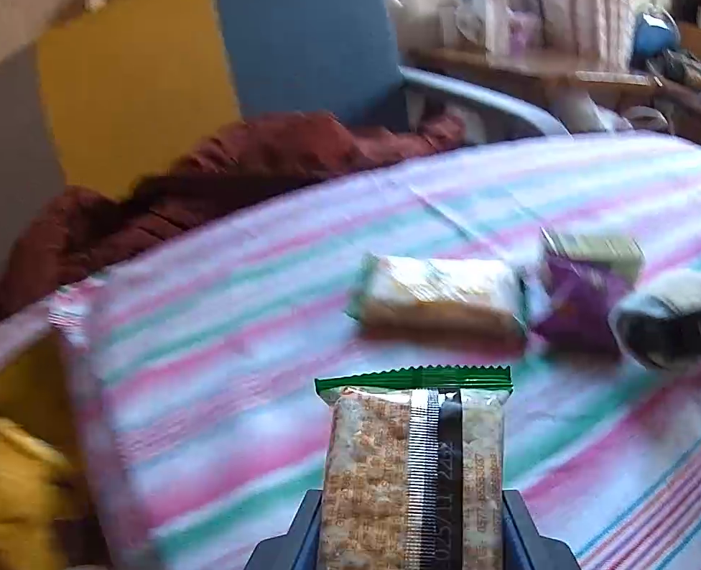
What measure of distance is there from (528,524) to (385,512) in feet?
0.112

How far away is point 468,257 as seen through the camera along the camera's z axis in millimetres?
323

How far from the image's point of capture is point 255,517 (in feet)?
0.586

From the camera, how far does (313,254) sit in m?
0.348

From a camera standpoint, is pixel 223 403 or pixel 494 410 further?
pixel 223 403

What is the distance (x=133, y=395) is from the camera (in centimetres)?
25.2

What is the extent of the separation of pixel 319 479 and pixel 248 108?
837mm

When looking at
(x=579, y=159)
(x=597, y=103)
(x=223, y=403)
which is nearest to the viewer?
(x=223, y=403)

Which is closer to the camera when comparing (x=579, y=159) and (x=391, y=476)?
(x=391, y=476)

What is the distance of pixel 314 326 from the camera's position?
28.0cm

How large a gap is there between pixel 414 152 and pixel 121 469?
1.624 feet

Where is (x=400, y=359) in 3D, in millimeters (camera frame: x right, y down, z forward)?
(28, 42, 247)

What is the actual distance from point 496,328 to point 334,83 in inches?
31.94

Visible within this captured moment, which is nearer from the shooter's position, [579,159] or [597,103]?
[579,159]

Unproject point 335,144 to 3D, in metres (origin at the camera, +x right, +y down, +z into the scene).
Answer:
(-0.023, -0.183, 0.557)

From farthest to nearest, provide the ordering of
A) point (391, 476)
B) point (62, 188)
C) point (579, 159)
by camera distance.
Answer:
point (62, 188) > point (579, 159) > point (391, 476)

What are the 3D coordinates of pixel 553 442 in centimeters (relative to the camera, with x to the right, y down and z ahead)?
(9.9, 7.4, 18.9)

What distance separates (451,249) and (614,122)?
3.179ft

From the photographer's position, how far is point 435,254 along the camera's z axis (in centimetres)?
33.1

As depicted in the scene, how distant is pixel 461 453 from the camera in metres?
0.102

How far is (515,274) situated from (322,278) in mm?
135

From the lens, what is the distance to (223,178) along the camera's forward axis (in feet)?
1.638

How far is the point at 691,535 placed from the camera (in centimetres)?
13.1
